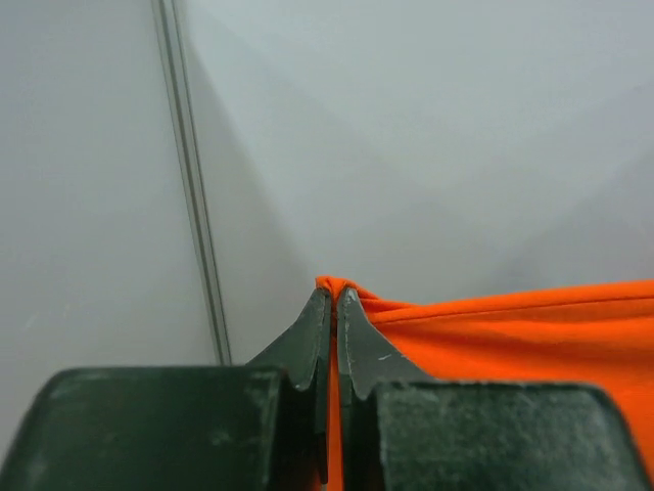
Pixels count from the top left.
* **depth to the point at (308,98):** 72.5 cm
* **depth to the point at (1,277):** 37.8 cm
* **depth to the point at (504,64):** 69.5 cm
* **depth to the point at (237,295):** 88.5 cm
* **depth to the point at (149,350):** 63.0 cm
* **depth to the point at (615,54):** 68.3 cm
